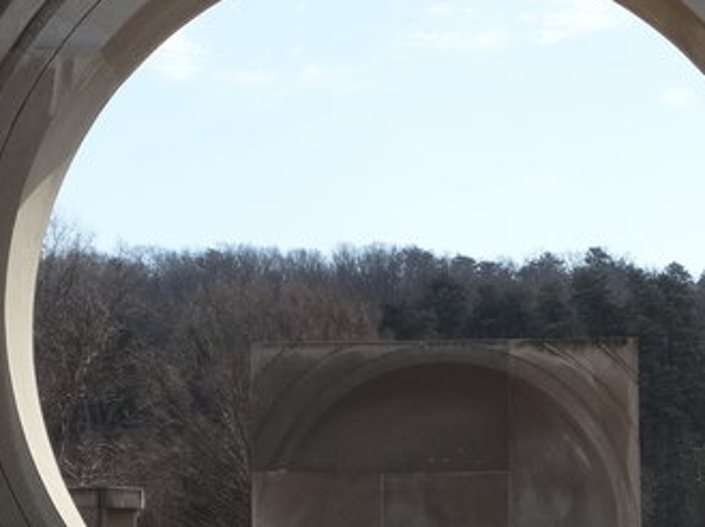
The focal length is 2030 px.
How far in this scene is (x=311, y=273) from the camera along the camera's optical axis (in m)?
58.6

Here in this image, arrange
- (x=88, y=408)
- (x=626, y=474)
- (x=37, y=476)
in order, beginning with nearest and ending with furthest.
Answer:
(x=37, y=476)
(x=626, y=474)
(x=88, y=408)

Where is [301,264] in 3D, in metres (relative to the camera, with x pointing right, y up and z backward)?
(-1.51, -0.04, -60.41)

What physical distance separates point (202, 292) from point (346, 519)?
37.9 meters

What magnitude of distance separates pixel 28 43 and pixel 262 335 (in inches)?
1580

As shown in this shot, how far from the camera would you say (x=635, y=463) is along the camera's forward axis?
16.1 meters

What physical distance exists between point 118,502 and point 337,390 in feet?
25.7

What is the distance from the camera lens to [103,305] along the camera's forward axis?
46110 millimetres

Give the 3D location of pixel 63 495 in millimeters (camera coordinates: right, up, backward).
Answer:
(-1262, -1015, -8899)

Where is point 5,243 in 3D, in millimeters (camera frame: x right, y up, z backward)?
(-1489, 83, -8858)

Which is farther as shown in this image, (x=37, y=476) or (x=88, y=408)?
(x=88, y=408)

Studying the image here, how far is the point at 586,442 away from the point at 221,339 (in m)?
32.7

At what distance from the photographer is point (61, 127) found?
8.99 m

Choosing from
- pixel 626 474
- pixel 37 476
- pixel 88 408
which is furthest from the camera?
pixel 88 408

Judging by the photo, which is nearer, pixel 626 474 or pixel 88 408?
pixel 626 474

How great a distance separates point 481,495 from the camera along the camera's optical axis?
1627cm

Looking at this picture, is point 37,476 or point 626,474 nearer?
point 37,476

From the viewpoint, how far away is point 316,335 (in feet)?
159

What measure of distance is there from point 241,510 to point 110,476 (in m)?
3.22

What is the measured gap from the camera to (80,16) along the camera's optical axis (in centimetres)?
893

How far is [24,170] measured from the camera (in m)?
8.88

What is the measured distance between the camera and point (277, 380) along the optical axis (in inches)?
649

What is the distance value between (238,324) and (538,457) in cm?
3337
